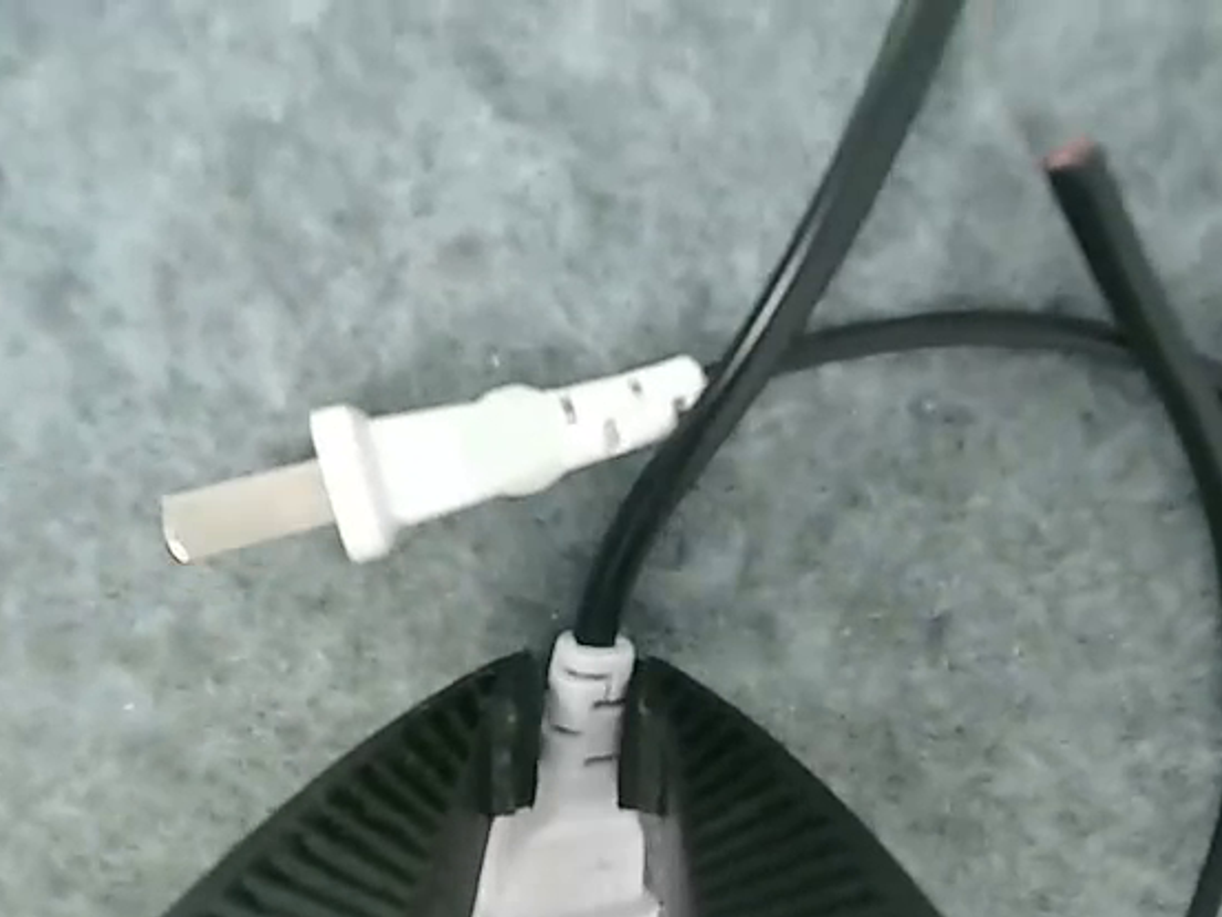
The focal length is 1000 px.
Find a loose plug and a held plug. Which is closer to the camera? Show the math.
Loose plug: at (473, 440), depth ≈ 9.5 cm
Held plug: at (562, 851), depth ≈ 12.1 cm
Comparison: 9.5 < 12.1
Answer: loose plug
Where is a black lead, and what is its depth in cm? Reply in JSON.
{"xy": [772, 290], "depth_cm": 10.4}
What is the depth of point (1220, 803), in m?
0.134
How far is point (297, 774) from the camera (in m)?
0.126
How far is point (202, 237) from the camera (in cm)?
10.0
